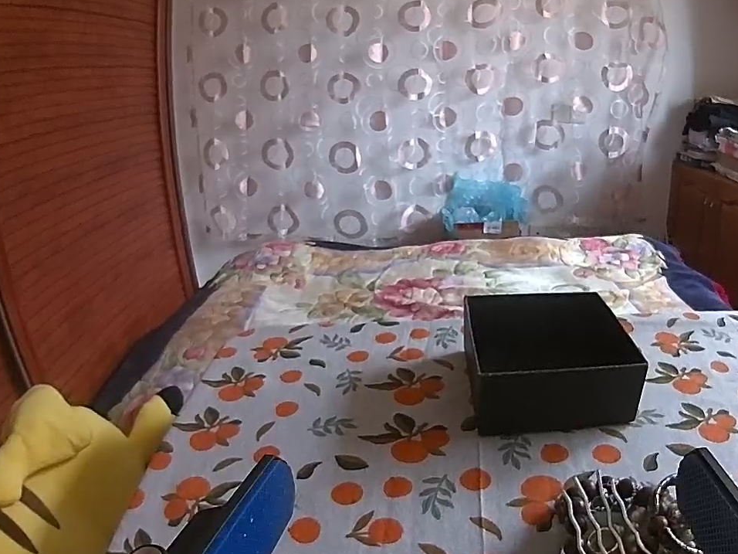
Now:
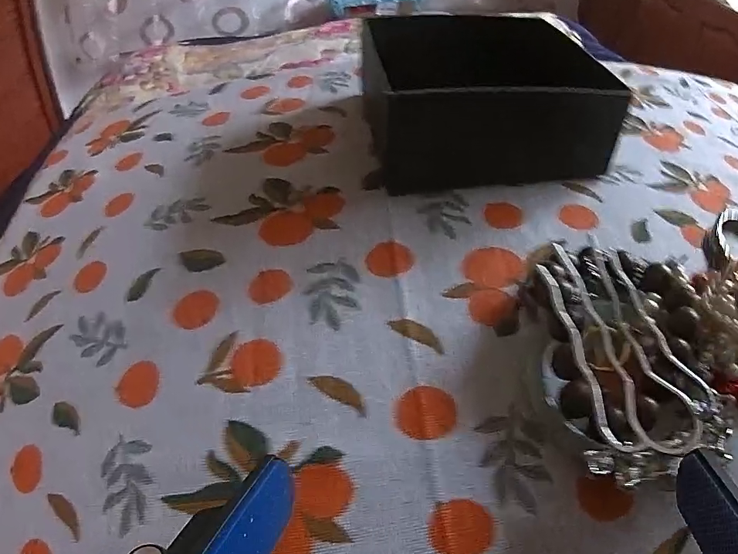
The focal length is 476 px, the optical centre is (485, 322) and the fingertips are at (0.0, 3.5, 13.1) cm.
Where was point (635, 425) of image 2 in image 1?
out of view
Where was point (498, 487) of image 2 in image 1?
out of view
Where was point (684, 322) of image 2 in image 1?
[656, 526]
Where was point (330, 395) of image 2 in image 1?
out of view
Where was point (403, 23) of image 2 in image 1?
[493, 304]
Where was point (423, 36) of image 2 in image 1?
[508, 314]
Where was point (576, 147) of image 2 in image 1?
[610, 405]
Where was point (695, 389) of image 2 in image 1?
out of view
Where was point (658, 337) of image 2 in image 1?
[636, 535]
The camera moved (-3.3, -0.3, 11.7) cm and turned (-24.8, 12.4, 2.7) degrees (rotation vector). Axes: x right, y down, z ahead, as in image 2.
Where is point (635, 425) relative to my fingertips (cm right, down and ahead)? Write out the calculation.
In image 1: out of view, so can't triangulate
Depth ~ 14.4 cm
Right of the camera ~ 4.8 cm
Down from the camera ~ 3.3 cm
Offset = (right, down, depth) - fingertips = (4.8, 3.3, 14.4) - (0.0, 3.5, 13.1) = (4.8, -0.2, 1.3) cm
Between the fingers? maybe
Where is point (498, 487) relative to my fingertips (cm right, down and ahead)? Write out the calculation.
In image 1: out of view, so can't triangulate
Depth ~ 14.7 cm
Right of the camera ~ 0.4 cm
Down from the camera ~ 5.3 cm
Offset = (right, down, depth) - fingertips = (0.4, 5.3, 14.7) - (0.0, 3.5, 13.1) = (0.4, 1.8, 1.6) cm
Between the fingers? no
